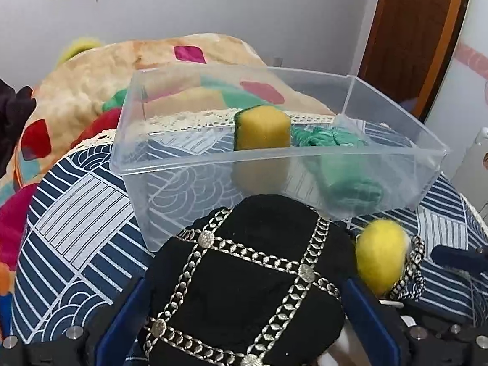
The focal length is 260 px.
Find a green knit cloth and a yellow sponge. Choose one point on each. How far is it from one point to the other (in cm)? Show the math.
Green knit cloth: at (348, 185), depth ≈ 16.6 cm
Yellow sponge: at (262, 130), depth ≈ 16.1 cm
Offset across the image ≈ 6.9 cm
Depth offset = 16.6 − 16.1 = 0.5 cm
Distance = √(offset across the image² + depth offset²) = √(6.9² + 0.5²) = 6.9 cm
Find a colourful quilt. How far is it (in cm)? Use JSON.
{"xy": [87, 76], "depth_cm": 48.6}
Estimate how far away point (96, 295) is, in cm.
13.3
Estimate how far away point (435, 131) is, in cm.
102.4
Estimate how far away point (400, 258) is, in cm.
13.1
